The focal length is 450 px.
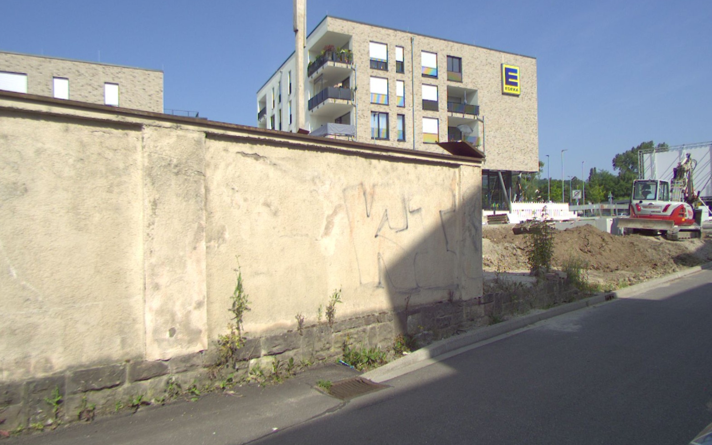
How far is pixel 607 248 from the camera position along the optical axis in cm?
1520

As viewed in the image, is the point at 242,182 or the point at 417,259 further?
the point at 417,259

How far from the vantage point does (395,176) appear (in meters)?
6.02

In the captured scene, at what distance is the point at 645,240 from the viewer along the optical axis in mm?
18071

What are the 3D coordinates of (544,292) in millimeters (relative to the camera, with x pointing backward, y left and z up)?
(-8465, -3468, -1242)

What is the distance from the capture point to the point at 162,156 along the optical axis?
3957 millimetres

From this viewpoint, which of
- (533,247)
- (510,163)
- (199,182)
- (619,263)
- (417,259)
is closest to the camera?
(199,182)

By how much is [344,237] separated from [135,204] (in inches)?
93.5

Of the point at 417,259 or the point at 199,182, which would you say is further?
the point at 417,259

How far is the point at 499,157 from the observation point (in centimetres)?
4704

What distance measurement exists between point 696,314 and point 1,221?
970 centimetres

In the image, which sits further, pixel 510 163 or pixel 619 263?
pixel 510 163

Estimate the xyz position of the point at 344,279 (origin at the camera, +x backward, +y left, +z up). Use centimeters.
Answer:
(-540, 14, -66)

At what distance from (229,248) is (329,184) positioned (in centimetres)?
143

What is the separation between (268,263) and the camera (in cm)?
472

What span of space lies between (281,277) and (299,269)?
254 mm

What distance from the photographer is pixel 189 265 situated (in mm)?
4077

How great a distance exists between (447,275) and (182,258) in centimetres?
393

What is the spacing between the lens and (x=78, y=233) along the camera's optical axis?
11.8ft

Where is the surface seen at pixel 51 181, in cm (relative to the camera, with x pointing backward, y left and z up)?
(-346, 238, 31)

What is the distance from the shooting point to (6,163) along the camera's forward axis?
3.26 meters

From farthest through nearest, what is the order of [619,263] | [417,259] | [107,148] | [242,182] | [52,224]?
[619,263], [417,259], [242,182], [107,148], [52,224]

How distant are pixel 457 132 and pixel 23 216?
160ft
